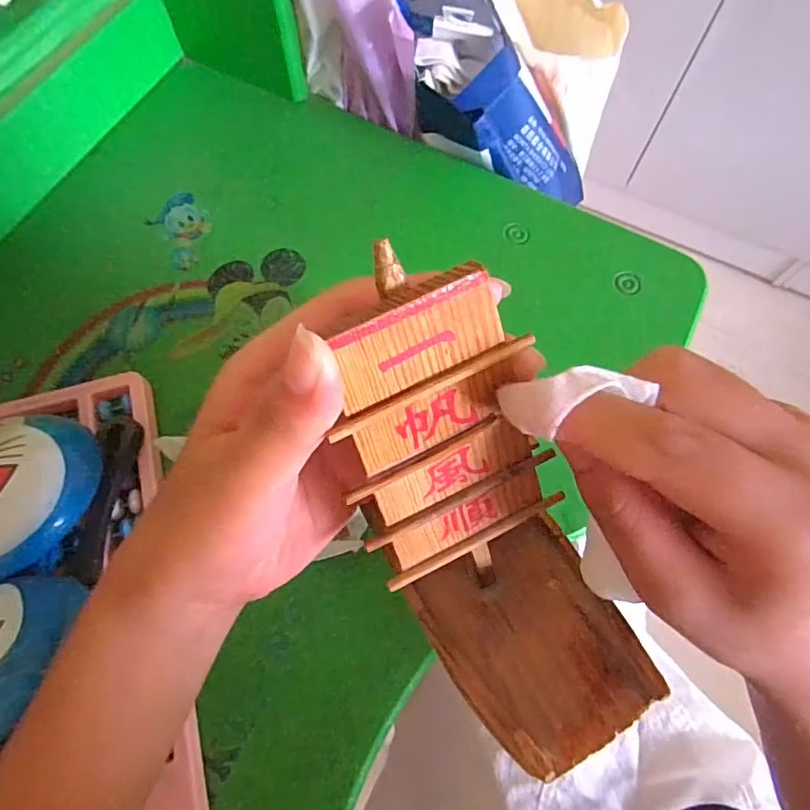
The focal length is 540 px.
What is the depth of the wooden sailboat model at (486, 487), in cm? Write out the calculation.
Edges: (376, 243), (578, 764)
True size ≈ 16.7 cm
Size in pixels = √((578 - 376)² + (764 - 243)²) = 559 px
Distance from the camera = focal length · true size / size in pixels = 540 · 16.7 / 559 = 16.1 cm
